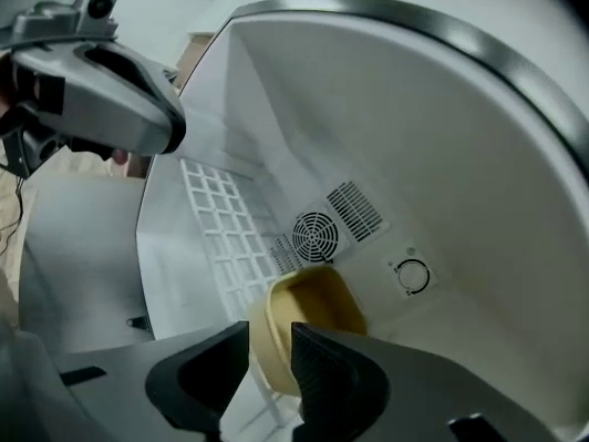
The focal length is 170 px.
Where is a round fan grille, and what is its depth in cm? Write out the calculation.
Location: (313, 232)
Opposite edges: (291, 237), (338, 237)
Apparent size = 338 − 291 = 47 px
Real size ≈ 7.9 cm
Depth = focal length × real size ÷ apparent size = 170 × 7.9 ÷ 47 = 28.6 cm
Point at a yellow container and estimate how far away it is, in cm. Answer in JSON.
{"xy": [318, 298], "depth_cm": 22.9}
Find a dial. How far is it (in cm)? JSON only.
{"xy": [412, 277], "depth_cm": 17.4}
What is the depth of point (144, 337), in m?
0.25
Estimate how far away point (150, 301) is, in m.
0.27
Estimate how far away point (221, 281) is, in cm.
17.3
